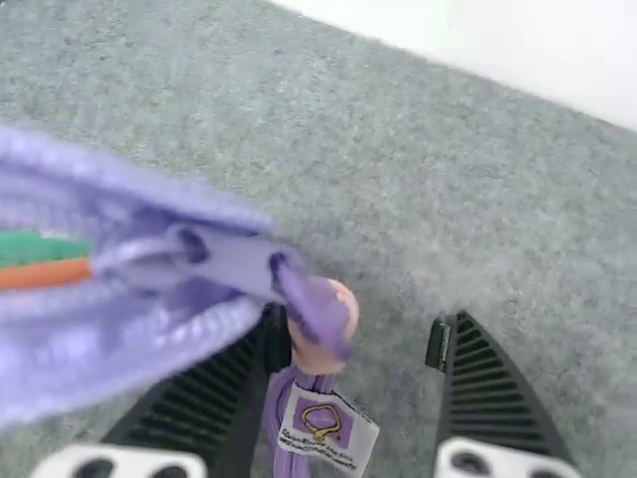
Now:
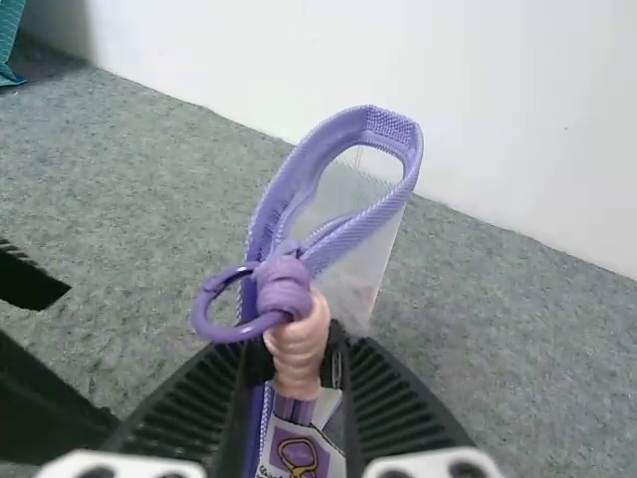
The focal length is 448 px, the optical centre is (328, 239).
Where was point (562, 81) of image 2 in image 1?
out of view
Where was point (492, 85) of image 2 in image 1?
out of view
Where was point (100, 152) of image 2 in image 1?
[111, 91]
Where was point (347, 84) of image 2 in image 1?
out of view
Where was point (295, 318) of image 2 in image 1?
moved
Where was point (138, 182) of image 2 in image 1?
[165, 137]
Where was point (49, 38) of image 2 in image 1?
out of view
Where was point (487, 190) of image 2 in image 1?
out of view
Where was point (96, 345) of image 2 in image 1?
hidden
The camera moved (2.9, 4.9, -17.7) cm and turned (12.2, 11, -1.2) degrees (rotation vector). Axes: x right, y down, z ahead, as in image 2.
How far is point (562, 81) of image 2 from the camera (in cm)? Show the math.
Match in image 1: out of view, so can't triangulate
Estimated depth ≈ 41.8 cm
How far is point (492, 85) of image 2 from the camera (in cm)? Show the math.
Match in image 1: out of view, so can't triangulate
Estimated depth ≈ 44.3 cm
